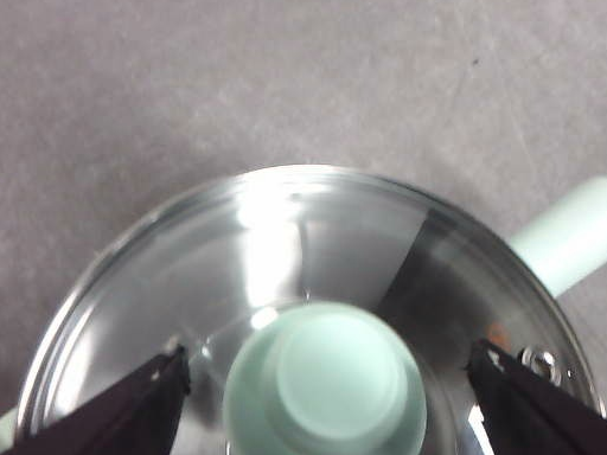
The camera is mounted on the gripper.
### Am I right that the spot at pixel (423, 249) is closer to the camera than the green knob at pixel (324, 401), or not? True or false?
False

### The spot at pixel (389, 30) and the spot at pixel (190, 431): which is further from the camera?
The spot at pixel (389, 30)

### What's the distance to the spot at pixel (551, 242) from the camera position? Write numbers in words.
Twenty centimetres

